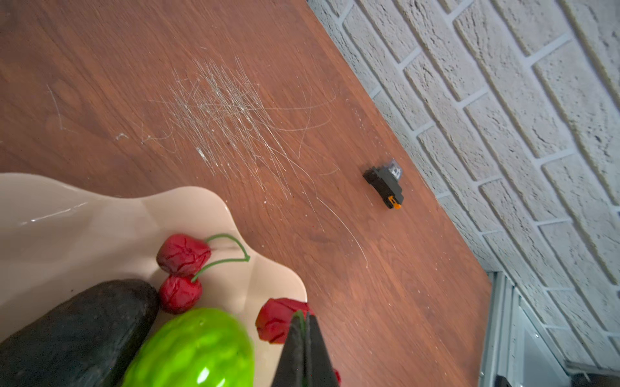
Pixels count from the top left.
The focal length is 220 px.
From the camera's viewpoint, the farther of pixel (50, 102) and pixel (346, 153) is pixel (346, 153).
Looking through the camera, pixel (50, 13) is about 207 mm away.
The photo places pixel (310, 96) at a depth of 365 mm.
